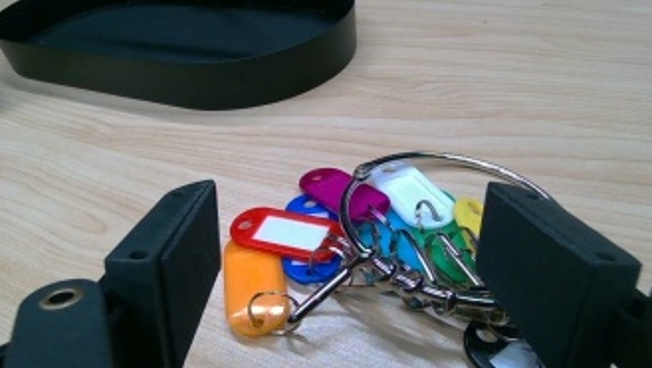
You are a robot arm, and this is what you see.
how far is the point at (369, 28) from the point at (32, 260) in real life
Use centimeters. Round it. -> 26cm
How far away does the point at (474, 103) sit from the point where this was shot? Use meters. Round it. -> 0.23m
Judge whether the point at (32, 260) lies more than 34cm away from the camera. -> no
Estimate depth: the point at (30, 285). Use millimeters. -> 165mm
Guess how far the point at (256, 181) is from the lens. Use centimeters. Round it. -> 20cm
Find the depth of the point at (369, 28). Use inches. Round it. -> 13in
